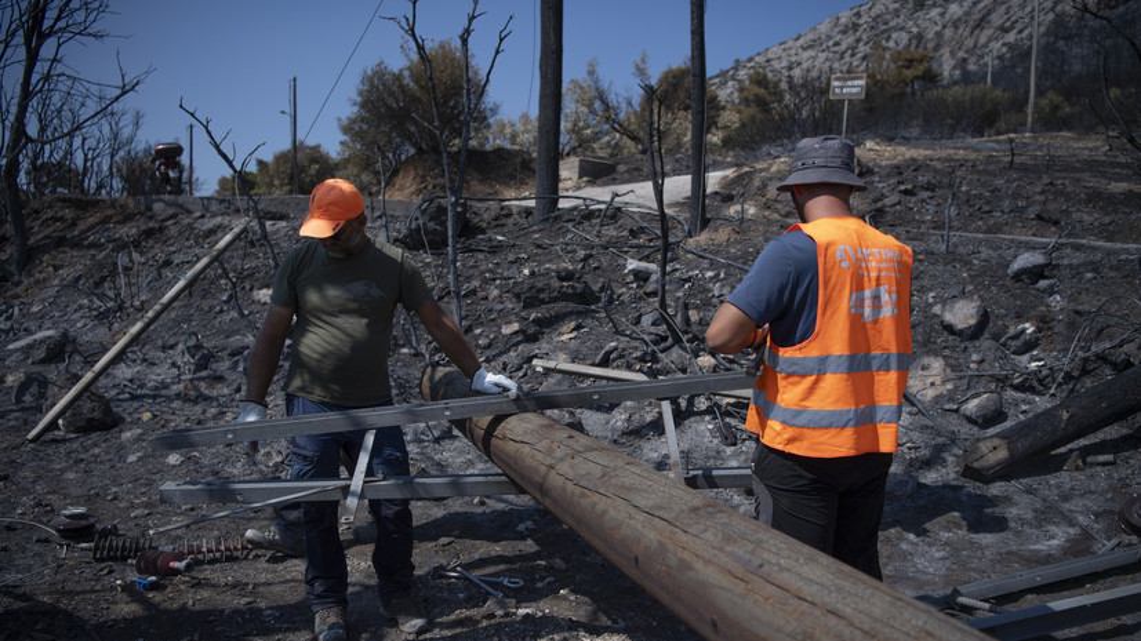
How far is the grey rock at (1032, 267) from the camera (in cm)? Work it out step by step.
Endpoints: (1010, 264), (1051, 264)
Actual span ≈ 32.4 cm
Apparent span = 1051 − 1010 = 41 px
Focal length ≈ 730 px
Distance from the camera = focal length × actual span ÷ apparent span = 730 × 32.4 ÷ 41 = 576.9 cm
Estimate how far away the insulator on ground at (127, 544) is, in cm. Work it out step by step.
Endpoints: (91, 547), (155, 547)
Actual span ≈ 31.2 cm
Apparent span = 155 − 91 = 64 px
Distance from the camera = focal length × actual span ÷ apparent span = 730 × 31.2 ÷ 64 = 355.9 cm
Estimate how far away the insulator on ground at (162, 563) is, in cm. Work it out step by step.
Endpoints: (134, 562), (190, 565)
Actual span ≈ 26.7 cm
Apparent span = √((190 − 134)² + (565 − 562)²) = 56 px
Distance from the camera = focal length × actual span ÷ apparent span = 730 × 26.7 ÷ 56 = 348.1 cm
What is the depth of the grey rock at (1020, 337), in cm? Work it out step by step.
Endpoints: (1006, 351), (1037, 329)
Actual span ≈ 27.1 cm
Apparent span = √((1037 − 1006)² + (351 − 329)²) = 38 px
Distance from the camera = focal length × actual span ÷ apparent span = 730 × 27.1 ÷ 38 = 520.6 cm
